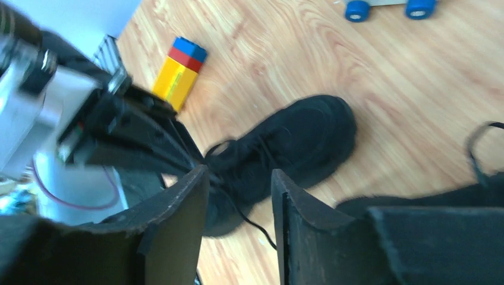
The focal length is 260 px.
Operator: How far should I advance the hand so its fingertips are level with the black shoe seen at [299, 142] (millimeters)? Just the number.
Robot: 86
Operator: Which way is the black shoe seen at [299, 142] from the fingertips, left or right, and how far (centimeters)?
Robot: 5.8 right
